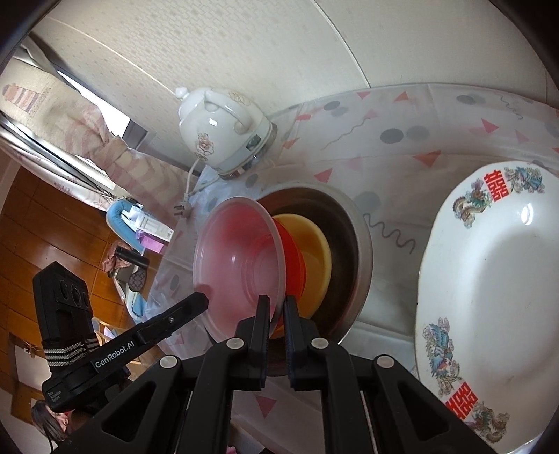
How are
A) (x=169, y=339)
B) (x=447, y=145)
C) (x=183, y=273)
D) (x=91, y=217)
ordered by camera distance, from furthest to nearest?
(x=91, y=217)
(x=183, y=273)
(x=169, y=339)
(x=447, y=145)

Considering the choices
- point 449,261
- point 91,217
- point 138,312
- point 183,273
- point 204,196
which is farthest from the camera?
point 91,217

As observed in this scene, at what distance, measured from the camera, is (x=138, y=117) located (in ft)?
1.609

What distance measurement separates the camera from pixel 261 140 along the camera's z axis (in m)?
0.347

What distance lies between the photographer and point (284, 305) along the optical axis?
11.0 cm

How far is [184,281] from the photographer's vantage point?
13.80 inches

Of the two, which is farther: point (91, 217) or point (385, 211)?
point (91, 217)

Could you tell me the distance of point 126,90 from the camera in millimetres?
374

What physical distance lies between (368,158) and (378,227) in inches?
3.69

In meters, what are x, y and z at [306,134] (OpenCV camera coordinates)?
(0.050, -0.173, 0.310)

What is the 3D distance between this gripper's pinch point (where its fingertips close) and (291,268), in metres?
0.023

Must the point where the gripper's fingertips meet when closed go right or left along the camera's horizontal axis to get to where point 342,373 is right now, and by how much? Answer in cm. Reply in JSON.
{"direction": "right", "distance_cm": 2.1}

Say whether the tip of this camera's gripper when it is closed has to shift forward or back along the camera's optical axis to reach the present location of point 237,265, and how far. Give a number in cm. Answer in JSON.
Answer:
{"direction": "forward", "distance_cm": 6.5}

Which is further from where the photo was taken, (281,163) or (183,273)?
(183,273)

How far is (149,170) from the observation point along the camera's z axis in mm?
505

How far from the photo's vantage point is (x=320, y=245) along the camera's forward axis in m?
0.167

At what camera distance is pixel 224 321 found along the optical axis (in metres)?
0.176

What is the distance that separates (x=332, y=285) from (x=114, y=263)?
2.464m

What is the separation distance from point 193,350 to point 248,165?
31.7 cm

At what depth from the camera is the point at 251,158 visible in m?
0.357

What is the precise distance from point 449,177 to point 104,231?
3.200 meters

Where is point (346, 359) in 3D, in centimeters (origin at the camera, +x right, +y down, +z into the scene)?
(2.6, 4.2, 6.7)

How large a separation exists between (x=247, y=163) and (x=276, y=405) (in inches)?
14.27

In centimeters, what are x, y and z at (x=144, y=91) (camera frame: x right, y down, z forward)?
(-34.9, -40.4, 38.4)

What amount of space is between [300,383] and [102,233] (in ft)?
10.289

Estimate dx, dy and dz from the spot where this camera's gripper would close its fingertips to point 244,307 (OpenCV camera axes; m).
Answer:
(-0.028, 0.019, 0.051)

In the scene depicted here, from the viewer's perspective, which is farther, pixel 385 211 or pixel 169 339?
pixel 169 339
